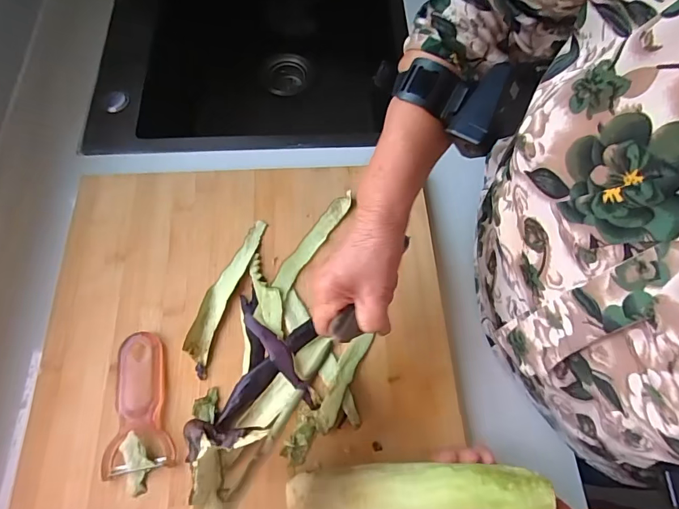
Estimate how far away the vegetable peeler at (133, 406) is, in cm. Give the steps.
Edges: (134, 332), (134, 472)
Actual size: about 13.0 cm
Size in the image = 472 - 332 = 140 px
Focal length: about 430 px
Distance from the camera = focal length * actual size / size in the image = 430 * 13.0 / 140 = 39.9 cm
